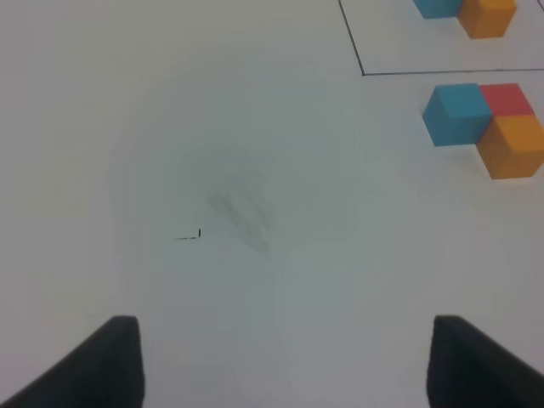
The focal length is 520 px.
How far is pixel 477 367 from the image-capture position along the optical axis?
0.323 feet

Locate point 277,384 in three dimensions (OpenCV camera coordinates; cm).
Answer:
(0.4, 11.7, 33.1)

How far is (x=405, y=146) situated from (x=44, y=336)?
1.048 ft

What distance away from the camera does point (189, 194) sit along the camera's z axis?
0.413m

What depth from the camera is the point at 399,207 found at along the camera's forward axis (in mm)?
416

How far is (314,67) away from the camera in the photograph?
0.508 metres

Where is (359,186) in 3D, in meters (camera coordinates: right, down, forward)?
(0.073, -0.012, 0.426)

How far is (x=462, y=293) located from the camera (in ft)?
1.229

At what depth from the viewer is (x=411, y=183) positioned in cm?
43.1

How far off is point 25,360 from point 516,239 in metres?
0.361

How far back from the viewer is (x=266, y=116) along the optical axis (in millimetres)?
466

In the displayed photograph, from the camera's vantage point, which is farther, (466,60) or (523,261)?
(466,60)

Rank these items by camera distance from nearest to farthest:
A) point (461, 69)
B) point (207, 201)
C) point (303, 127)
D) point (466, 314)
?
1. point (466, 314)
2. point (207, 201)
3. point (303, 127)
4. point (461, 69)

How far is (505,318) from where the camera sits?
0.365 metres

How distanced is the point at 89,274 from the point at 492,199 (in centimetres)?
31.9

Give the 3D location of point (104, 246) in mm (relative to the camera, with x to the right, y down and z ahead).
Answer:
(-123, 33, 382)

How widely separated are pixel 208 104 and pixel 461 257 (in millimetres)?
252

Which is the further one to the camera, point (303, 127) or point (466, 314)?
point (303, 127)

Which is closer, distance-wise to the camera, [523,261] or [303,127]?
[523,261]

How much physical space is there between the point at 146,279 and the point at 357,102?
0.252m

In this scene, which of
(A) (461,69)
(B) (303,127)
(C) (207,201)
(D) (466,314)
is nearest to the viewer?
(D) (466,314)

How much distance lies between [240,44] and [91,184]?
213mm

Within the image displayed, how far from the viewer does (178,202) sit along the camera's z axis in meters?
0.408
